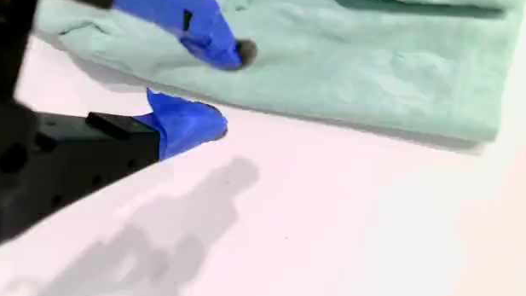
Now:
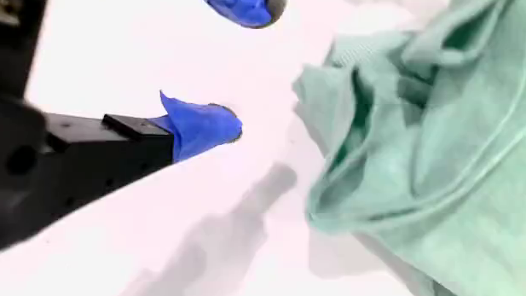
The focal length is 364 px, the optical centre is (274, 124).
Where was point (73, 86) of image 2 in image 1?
out of view
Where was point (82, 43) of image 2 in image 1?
out of view
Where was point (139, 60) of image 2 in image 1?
out of view
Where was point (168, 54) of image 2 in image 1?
out of view
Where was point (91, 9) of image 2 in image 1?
out of view
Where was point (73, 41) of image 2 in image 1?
out of view
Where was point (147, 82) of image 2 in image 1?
out of view
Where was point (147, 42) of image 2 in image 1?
out of view
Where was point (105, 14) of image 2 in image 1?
out of view
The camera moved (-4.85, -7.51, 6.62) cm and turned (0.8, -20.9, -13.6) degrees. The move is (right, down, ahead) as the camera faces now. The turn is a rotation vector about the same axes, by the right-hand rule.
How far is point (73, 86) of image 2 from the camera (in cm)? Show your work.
Same point in image 1: out of view, so can't triangulate
Depth: about 33.2 cm
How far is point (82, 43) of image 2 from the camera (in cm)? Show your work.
Same point in image 1: out of view, so can't triangulate
Depth: about 36.1 cm
